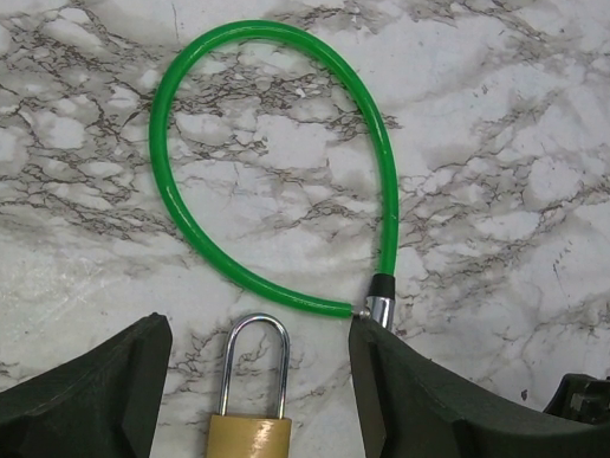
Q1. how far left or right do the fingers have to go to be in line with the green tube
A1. Right: 0.019 m

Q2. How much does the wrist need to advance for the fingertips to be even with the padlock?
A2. 0.025 m

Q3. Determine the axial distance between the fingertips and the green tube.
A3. 0.277 m

